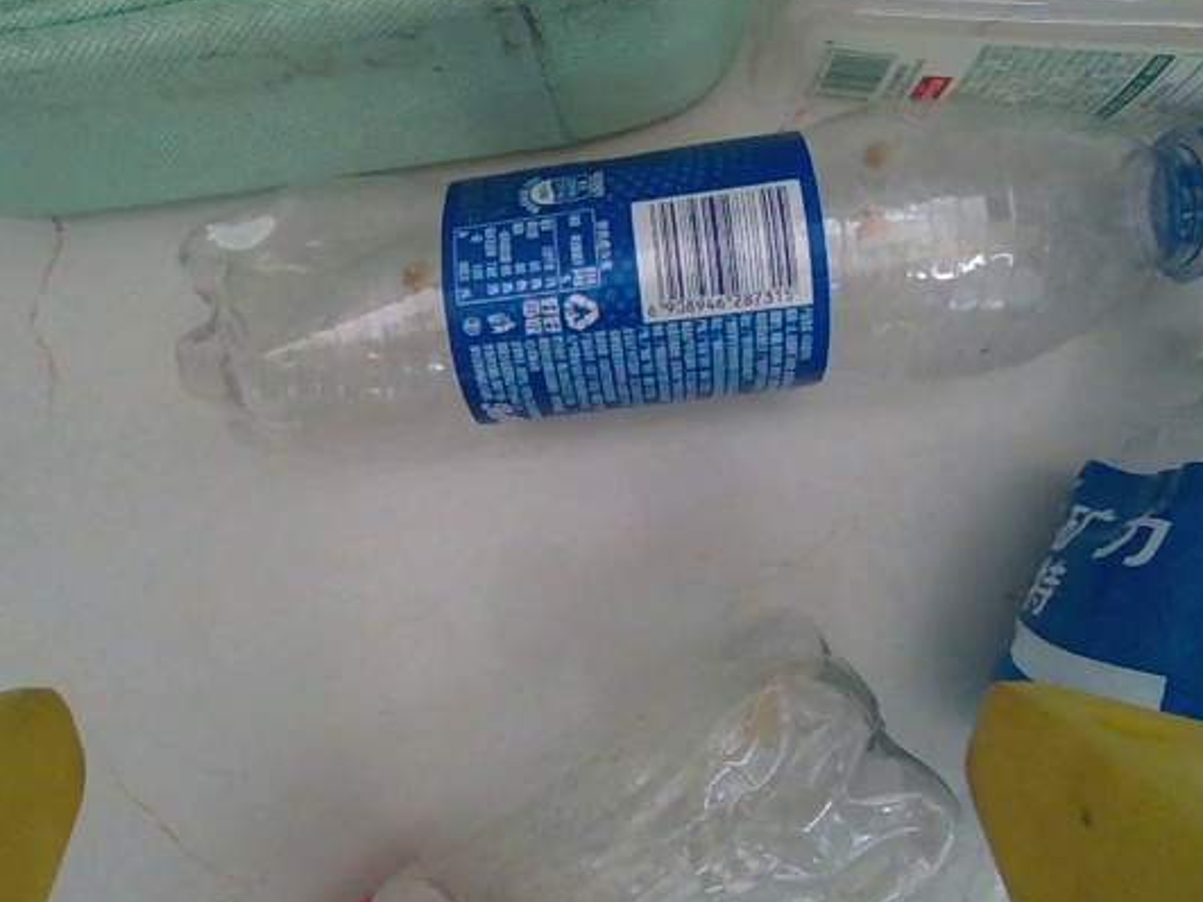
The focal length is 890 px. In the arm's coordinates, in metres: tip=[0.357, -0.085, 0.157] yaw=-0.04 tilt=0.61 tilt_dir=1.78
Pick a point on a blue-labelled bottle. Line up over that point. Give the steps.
Blue-labelled bottle: pixel (909, 239)
Where the gripper would land: (613, 611)
Gap right in the image ≈ 0.064 m
Gap up in the image ≈ 0.077 m
Image right, in the arm's axes = (cos(yaw), sin(yaw)) = (cos(-0.04), sin(-0.04)) = (0.999, -0.040)
Image up, in the arm's axes = (-sin(yaw), cos(yaw)) = (0.040, 0.999)
Move = gap right · image right + gap up · image up = 0.064 · (0.999, -0.040) + 0.077 · (0.040, 0.999) = (0.067, 0.074) m
Goal = tip + move = (0.357, -0.085) + (0.067, 0.074) = (0.424, -0.011) m
Length of the move = √(0.067² + 0.074²) = 0.100 m
Already lined up (within 0.02 m)? 0.100 ≥ 0.02, so no
